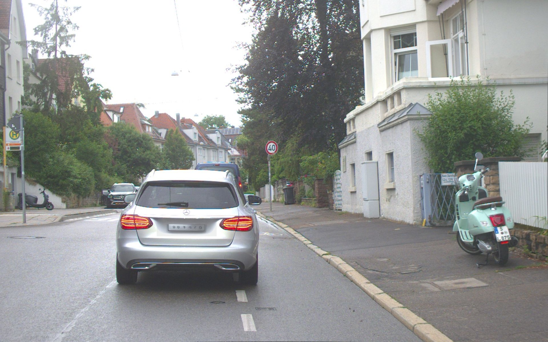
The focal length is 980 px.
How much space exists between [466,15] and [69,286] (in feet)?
46.7

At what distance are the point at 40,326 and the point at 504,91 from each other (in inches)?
573

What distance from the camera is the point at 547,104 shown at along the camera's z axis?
21496 millimetres

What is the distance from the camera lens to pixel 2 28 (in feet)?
204

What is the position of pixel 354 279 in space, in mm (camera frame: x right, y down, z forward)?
(1095, 1486, 13055)

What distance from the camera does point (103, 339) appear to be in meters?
8.47

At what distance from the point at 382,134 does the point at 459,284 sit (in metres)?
13.7

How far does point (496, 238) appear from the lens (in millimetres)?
12541

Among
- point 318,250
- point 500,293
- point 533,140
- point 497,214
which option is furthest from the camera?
point 533,140

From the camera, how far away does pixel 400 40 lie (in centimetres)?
2523

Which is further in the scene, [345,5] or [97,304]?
[345,5]

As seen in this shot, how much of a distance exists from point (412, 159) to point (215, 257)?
10.8 meters

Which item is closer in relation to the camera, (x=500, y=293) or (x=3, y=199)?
(x=500, y=293)

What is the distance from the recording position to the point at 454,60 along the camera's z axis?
79.4 ft

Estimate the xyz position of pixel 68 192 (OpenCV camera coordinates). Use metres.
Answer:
(-12.29, 1.51, 58.98)

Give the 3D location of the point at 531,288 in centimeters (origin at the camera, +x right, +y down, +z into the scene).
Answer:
(281, 131, 1060)

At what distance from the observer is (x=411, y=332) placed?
901 centimetres

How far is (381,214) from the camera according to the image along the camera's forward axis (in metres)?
24.5

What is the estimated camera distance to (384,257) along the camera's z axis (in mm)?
15035

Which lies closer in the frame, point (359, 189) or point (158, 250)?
point (158, 250)

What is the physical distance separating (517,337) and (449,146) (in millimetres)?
12185

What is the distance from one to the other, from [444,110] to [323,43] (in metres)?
14.5

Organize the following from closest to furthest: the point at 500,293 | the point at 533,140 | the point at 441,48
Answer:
the point at 500,293, the point at 533,140, the point at 441,48
